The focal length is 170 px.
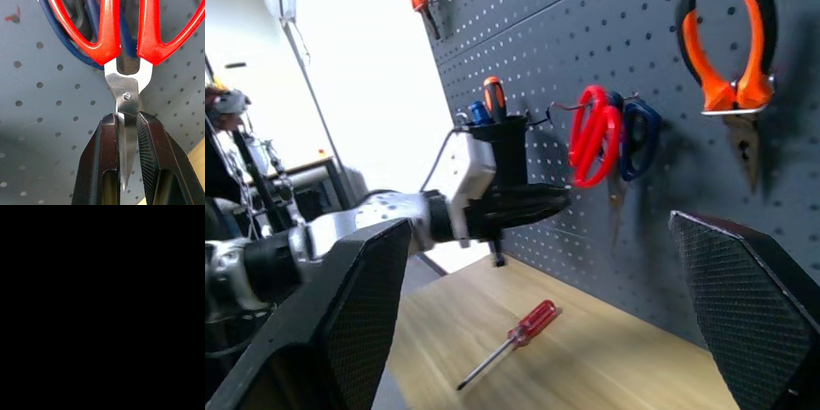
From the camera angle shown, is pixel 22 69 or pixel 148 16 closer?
pixel 148 16

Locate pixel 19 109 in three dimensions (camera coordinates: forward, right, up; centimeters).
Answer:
(15.2, -7.4, -0.6)

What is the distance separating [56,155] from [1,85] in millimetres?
88

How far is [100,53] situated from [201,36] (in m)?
0.172

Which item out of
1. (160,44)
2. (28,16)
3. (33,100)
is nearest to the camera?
(160,44)

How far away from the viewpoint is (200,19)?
0.079 m

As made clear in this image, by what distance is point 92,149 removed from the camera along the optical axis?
2.73 inches

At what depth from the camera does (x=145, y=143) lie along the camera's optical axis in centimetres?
7.6

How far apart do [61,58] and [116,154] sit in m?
0.109

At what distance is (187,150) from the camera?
0.855ft

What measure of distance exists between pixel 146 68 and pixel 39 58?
0.303ft

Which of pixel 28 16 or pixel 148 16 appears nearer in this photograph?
pixel 148 16

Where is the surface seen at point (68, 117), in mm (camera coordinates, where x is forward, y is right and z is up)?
(170, -34, -15)

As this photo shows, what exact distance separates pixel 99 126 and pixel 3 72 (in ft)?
0.338

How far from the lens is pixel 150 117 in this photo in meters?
0.087

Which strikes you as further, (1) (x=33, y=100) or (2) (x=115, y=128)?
(1) (x=33, y=100)

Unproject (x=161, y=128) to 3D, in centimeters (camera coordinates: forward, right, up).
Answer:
(7.6, 2.7, -1.2)

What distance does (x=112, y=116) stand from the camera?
90 millimetres

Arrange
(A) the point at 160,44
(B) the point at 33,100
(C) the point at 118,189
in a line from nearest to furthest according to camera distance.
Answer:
(C) the point at 118,189 → (A) the point at 160,44 → (B) the point at 33,100

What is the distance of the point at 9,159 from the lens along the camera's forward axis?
165 millimetres

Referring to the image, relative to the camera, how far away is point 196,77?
0.704 feet

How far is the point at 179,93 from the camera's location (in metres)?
0.214

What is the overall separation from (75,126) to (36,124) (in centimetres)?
3.8
